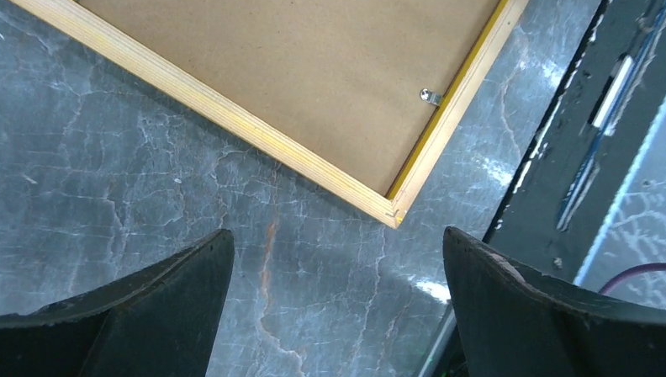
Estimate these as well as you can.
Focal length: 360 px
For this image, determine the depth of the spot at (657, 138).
Estimated at 343 mm.

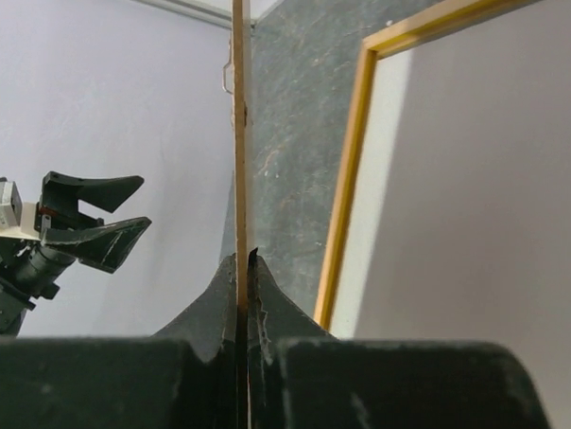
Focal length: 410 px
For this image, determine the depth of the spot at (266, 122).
Estimated at 744 mm.

